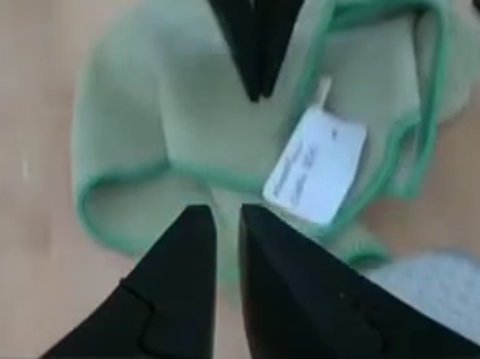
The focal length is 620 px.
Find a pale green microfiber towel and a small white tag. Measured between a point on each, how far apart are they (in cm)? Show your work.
Pale green microfiber towel: at (175, 143), depth ≈ 28.7 cm
Small white tag: at (312, 177), depth ≈ 27.7 cm
Offset in the image plane ≈ 6.2 cm
Depth offset = 28.7 − 27.7 = 1.0 cm
Distance = √(offset in the image plane² + depth offset²) = √(6.2² + 1.0²) = 6.3 cm
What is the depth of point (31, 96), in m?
0.375
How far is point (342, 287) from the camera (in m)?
0.073
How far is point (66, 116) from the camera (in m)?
0.362
